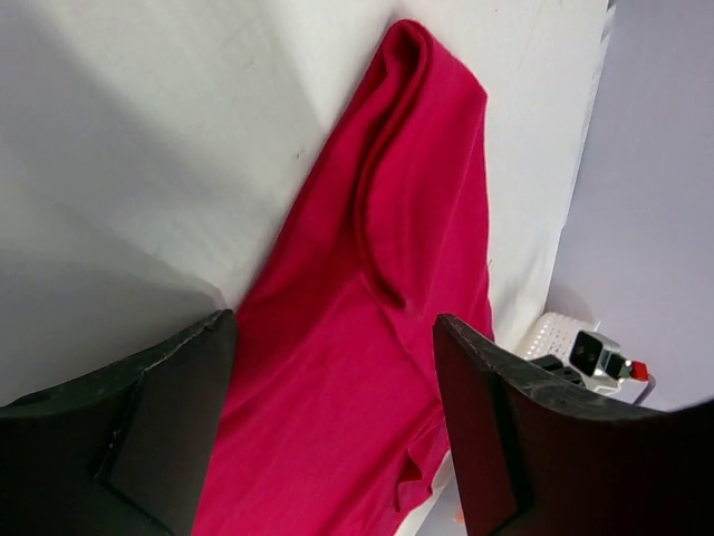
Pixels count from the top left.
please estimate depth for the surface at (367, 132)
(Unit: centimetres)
16.1 centimetres from the camera.
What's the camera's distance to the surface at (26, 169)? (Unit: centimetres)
Roughly 9.0 centimetres from the viewpoint.
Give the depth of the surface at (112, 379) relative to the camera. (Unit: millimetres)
About 88 millimetres from the camera.
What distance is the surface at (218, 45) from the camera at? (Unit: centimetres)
About 10.9 centimetres.
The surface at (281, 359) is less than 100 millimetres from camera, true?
No.
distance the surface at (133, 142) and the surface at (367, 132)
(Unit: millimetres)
approx 84 millimetres
